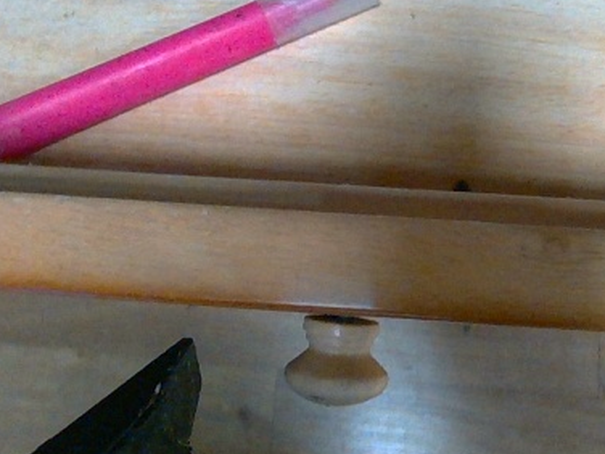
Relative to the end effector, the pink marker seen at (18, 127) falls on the left.
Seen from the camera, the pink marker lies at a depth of 0.198m.
